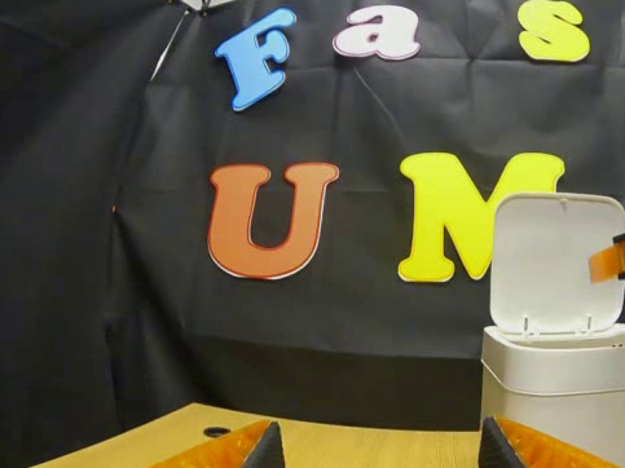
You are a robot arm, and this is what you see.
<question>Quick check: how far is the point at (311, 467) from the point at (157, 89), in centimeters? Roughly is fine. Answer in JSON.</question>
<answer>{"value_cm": 102}</answer>
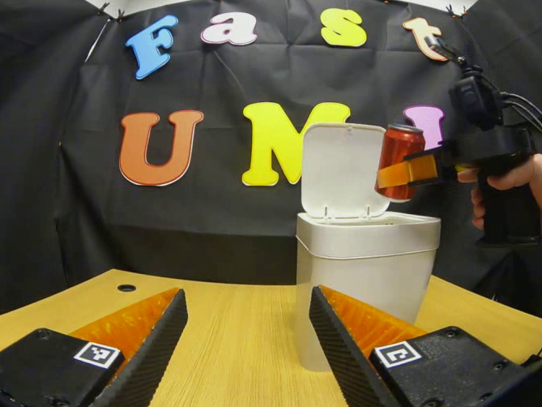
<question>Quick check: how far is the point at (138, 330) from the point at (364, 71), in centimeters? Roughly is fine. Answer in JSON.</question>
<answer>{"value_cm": 92}</answer>
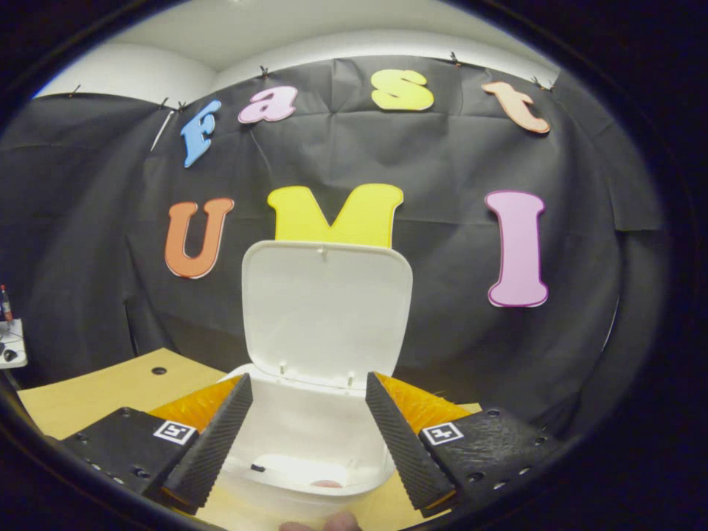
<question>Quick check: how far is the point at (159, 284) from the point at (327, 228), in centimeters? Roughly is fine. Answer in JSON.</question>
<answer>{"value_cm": 71}</answer>
